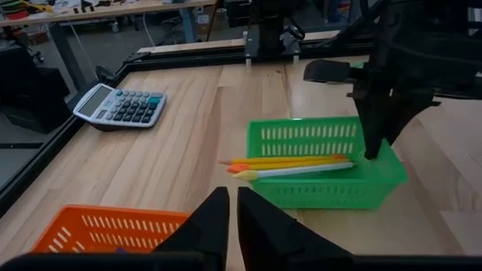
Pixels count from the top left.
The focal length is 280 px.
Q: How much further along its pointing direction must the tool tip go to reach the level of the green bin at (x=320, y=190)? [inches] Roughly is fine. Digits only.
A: 6
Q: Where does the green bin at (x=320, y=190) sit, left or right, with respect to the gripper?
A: right
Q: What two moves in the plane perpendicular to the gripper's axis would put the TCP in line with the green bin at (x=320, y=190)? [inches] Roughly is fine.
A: right by 4 and down by 3
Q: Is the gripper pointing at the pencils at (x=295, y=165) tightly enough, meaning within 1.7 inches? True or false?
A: False
